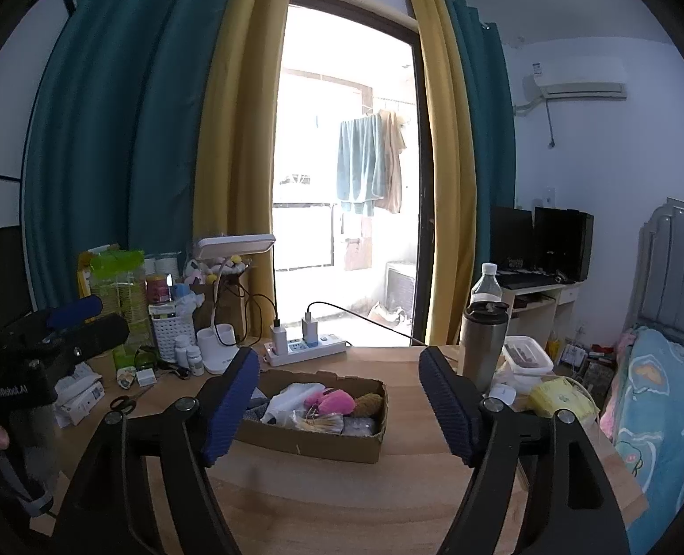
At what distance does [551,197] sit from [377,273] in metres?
1.539

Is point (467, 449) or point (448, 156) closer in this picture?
point (467, 449)

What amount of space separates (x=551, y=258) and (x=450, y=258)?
39.64 inches

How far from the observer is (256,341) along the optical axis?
64.8 cm

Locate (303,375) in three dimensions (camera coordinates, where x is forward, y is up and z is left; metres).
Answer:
(0.425, -0.160, 0.063)

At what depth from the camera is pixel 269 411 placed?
34.6 centimetres

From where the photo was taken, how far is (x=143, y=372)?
0.438 meters

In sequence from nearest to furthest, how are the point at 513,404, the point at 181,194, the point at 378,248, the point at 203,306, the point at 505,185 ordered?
the point at 513,404 → the point at 203,306 → the point at 181,194 → the point at 505,185 → the point at 378,248

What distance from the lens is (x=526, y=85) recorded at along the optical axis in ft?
4.729

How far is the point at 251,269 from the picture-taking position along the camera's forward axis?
728 millimetres

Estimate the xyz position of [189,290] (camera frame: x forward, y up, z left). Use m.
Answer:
(0.561, -0.030, 0.351)

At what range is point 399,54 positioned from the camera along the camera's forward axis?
1569mm

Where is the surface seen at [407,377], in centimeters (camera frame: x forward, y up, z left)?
(52.9, -20.7, -13.7)

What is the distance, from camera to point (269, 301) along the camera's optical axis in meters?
0.767

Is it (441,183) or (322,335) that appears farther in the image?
(441,183)

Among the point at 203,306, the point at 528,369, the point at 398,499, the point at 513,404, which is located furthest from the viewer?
the point at 203,306

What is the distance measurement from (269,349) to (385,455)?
35.9 cm

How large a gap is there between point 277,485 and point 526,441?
333 mm

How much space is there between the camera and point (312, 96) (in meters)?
1.724

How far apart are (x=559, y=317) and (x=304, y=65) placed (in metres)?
2.614

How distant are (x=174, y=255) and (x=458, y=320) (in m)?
1.139

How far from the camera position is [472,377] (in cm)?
43.9

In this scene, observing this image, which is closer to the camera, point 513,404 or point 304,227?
point 513,404
